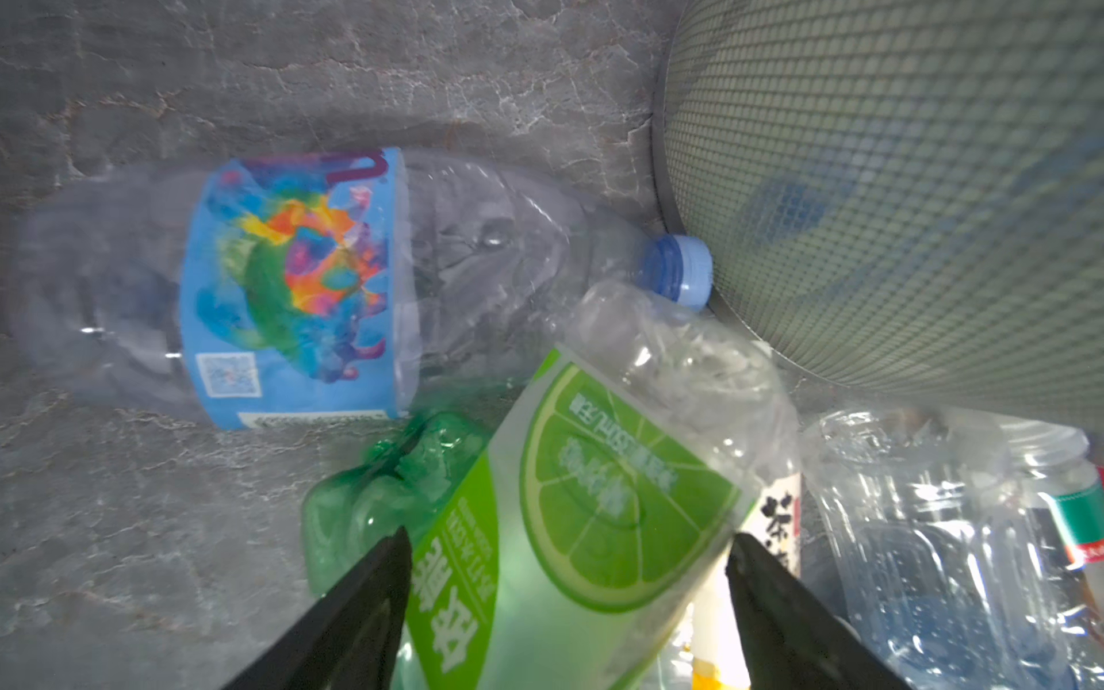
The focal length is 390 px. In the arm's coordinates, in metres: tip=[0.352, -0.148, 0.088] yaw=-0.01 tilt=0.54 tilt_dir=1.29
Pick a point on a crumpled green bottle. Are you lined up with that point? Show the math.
Crumpled green bottle: pixel (358, 508)
Going straight down, the gripper lands at: (555, 564)
Offset right in the picture ≈ -0.055 m
Offset up in the picture ≈ 0.004 m
Picture right, in the arm's axes = (cos(yaw), sin(yaw)) = (cos(-0.01), sin(-0.01)) = (1.000, -0.010)
Picture up, in the arm's axes = (-sin(yaw), cos(yaw)) = (0.010, 1.000)
Move = offset right × picture right + offset up × picture up = -0.055 × (1.000, -0.010) + 0.004 × (0.010, 1.000) = (-0.055, 0.005) m
New position = tip + move = (0.352, -0.148) + (-0.055, 0.005) = (0.297, -0.143) m
Distance to move = √((-0.055)² + 0.005²) = 0.055 m
Lined up (within 0.02 m)? 0.055 ≥ 0.02, so no
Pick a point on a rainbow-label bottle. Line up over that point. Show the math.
Rainbow-label bottle: pixel (286, 280)
Going straight down, the gripper lands at: (555, 564)
Offset right in the picture ≈ -0.068 m
Offset up in the picture ≈ 0.066 m
Picture right, in the arm's axes = (cos(yaw), sin(yaw)) = (cos(-0.01), sin(-0.01)) = (1.000, -0.010)
Picture up, in the arm's axes = (-sin(yaw), cos(yaw)) = (0.010, 1.000)
Move = offset right × picture right + offset up × picture up = -0.068 × (1.000, -0.010) + 0.066 × (0.010, 1.000) = (-0.067, 0.067) m
New position = tip + move = (0.352, -0.148) + (-0.067, 0.067) = (0.285, -0.081) m
Distance to move = √((-0.067)² + 0.067²) = 0.095 m
Lined up already (within 0.02 m)? 0.095 ≥ 0.02, so no
